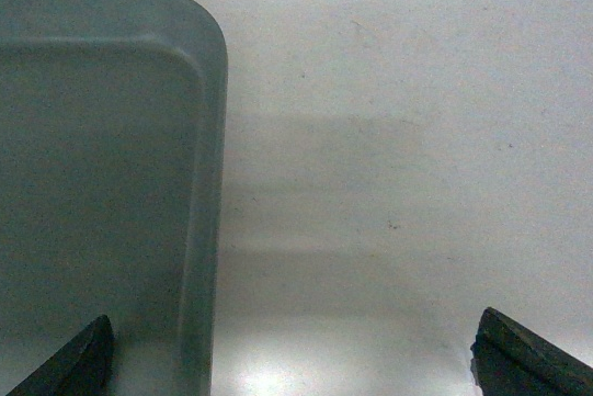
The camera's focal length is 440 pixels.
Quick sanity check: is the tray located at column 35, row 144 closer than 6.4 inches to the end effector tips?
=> yes
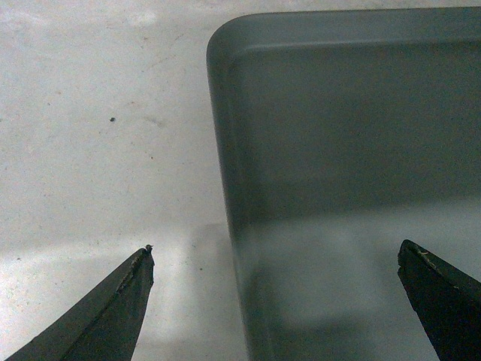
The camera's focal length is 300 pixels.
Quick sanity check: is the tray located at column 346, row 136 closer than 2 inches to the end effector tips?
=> no
